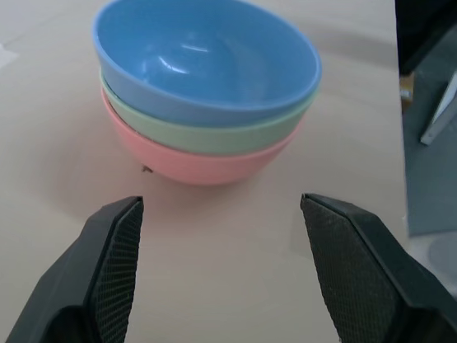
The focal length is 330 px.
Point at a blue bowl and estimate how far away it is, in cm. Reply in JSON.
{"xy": [190, 57], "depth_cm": 26.4}
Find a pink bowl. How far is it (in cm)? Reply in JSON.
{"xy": [192, 168], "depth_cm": 19.3}
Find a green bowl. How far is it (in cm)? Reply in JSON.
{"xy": [223, 141], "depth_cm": 17.3}
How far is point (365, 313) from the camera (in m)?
0.07
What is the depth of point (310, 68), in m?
0.20
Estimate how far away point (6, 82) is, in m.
0.29
